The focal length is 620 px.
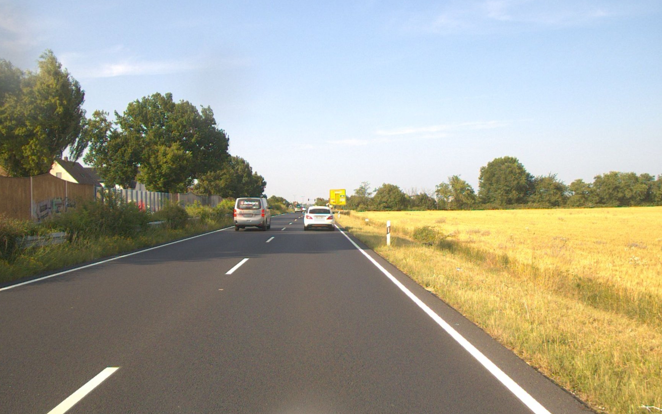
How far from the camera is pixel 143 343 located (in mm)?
6906

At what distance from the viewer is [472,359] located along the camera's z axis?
20.6ft

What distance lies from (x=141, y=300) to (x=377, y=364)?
5.22 meters

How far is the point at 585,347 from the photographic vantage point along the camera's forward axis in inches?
276

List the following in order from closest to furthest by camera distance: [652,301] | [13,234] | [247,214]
[652,301]
[13,234]
[247,214]

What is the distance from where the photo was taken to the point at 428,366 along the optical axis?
237 inches

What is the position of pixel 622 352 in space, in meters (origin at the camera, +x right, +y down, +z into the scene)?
(3.14, 1.49, 6.65)

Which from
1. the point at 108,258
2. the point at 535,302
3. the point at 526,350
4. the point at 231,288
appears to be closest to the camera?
the point at 526,350

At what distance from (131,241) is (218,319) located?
13166 millimetres

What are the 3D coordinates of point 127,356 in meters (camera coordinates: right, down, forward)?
(-2.07, 1.45, 6.23)

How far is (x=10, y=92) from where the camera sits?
3917 cm

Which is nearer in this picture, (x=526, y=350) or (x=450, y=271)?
(x=526, y=350)

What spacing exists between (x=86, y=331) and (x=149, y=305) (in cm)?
209

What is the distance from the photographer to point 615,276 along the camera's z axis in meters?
16.6

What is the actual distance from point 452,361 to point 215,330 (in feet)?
10.0

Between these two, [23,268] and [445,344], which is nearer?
[445,344]

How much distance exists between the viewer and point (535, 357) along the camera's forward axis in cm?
630

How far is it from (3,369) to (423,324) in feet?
16.2

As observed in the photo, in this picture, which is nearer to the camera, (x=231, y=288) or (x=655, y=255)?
(x=231, y=288)

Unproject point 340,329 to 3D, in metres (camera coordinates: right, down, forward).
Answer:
(0.12, 1.48, 7.81)

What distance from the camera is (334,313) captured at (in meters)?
9.05

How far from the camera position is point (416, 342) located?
7.05 m

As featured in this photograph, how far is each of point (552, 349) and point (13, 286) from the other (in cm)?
971
